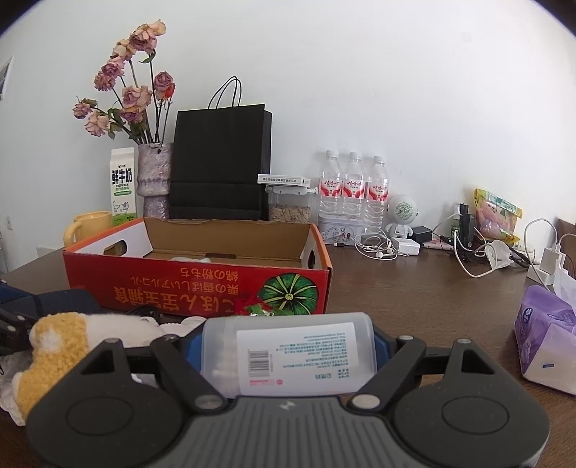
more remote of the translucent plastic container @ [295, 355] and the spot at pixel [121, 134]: The spot at pixel [121, 134]
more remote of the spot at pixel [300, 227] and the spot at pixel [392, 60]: The spot at pixel [392, 60]
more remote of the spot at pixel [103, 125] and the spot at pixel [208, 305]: The spot at pixel [103, 125]
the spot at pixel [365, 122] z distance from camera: 63.9 cm
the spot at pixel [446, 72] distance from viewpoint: 54.9 cm
